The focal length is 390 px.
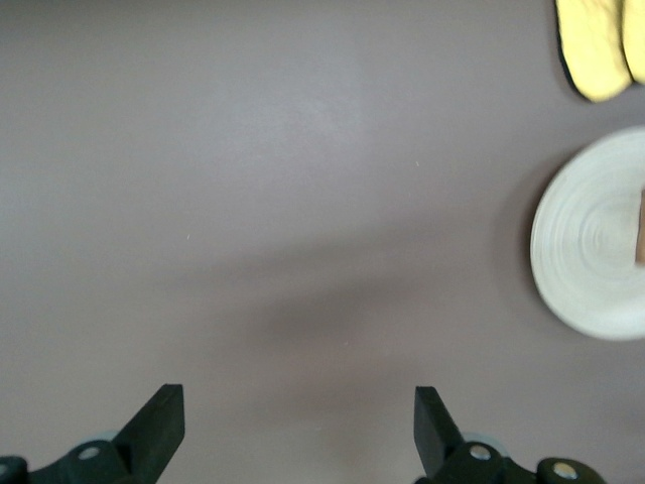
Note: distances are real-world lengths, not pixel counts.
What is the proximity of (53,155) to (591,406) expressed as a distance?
2.930ft

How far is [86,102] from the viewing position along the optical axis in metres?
0.512

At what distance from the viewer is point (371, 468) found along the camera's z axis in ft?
2.078

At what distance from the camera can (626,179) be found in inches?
21.62

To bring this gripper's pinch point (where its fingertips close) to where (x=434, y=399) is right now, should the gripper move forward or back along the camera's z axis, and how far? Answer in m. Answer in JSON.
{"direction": "back", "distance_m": 0.027}

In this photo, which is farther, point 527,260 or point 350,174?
point 527,260

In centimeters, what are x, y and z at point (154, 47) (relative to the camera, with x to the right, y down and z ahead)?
(-22.2, -25.8, 50.3)

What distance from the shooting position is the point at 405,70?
0.520m

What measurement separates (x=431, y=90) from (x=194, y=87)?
318 millimetres

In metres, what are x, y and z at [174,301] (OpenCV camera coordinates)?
(-0.220, 0.081, 0.569)

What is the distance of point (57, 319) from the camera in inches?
22.31

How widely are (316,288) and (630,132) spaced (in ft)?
1.608

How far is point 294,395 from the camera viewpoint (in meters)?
0.603

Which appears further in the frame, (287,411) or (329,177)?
(287,411)

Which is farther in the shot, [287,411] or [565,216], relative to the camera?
[287,411]

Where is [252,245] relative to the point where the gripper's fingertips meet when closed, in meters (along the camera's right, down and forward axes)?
(-0.094, -0.063, 0.392)

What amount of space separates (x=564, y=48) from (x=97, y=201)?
66.5cm

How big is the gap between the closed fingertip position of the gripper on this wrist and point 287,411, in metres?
0.487

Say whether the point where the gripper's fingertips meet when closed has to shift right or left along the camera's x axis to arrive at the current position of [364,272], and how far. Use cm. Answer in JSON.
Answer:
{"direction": "right", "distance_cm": 6.6}

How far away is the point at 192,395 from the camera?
59.7cm

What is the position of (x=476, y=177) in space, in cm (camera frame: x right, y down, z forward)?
(21.3, -9.7, 55.1)

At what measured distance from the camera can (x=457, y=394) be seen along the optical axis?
614 millimetres

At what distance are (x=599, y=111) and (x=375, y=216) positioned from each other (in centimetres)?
34.5

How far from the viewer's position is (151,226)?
0.547 metres

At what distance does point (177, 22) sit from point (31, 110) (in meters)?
0.226
